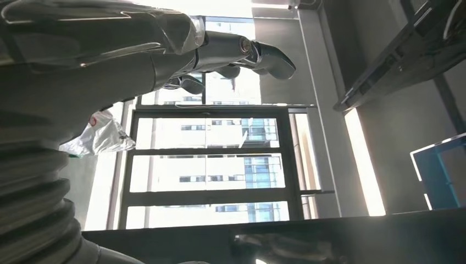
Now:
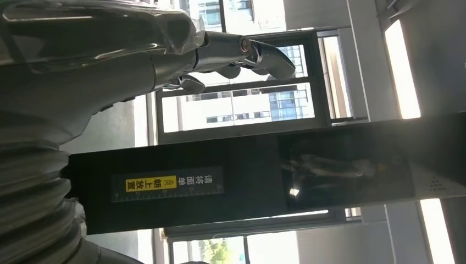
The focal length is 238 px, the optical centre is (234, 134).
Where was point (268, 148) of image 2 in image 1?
[218, 241]
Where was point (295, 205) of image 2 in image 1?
out of view
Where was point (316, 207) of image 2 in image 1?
out of view
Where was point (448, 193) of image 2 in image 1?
out of view
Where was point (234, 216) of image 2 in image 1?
out of view
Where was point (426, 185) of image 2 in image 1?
out of view
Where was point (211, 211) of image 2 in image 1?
out of view
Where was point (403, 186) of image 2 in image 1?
out of view
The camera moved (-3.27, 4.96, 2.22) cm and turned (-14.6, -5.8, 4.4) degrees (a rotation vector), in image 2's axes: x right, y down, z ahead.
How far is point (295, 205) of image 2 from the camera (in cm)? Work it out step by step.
Same point in image 1: out of view, so can't triangulate
Estimated depth ≈ 38.9 cm
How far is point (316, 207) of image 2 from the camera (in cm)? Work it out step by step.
Same point in image 1: out of view, so can't triangulate
Estimated depth ≈ 38.7 cm
